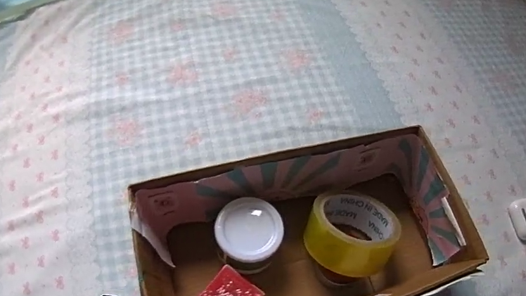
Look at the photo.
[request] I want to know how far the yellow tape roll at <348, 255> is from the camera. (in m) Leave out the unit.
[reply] 0.374
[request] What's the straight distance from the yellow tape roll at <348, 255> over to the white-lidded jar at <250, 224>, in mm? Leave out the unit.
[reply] 103
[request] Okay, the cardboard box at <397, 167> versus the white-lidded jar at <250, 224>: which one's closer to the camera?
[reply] white-lidded jar
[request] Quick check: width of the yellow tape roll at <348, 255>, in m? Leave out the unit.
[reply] 0.089
